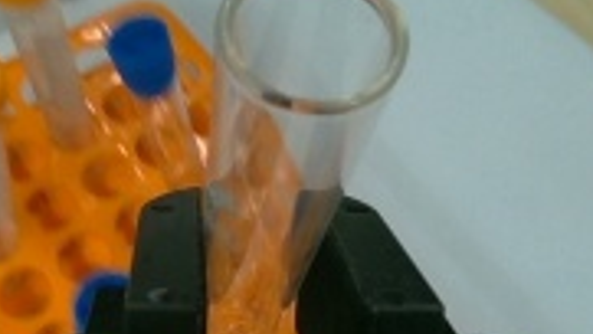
What's the camera's distance to pixel 273,257? -> About 0.081 m.
What's farther from the viewpoint: pixel 509,70 or pixel 113,201? -> Pixel 509,70.
What distance separates pixel 358,273 from the camera? -> About 0.079 m.
What's the camera's distance to pixel 80,103? -> About 0.231 m.
